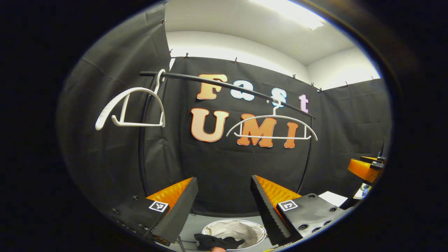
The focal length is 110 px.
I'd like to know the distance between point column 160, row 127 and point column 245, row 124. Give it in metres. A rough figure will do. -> 0.76 metres
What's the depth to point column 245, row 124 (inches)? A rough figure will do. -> 39 inches
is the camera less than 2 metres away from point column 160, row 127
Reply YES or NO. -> YES
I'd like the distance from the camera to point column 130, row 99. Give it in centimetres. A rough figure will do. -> 50 centimetres
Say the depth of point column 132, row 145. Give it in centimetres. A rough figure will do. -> 56 centimetres
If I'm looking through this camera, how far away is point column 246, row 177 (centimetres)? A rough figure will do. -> 96 centimetres
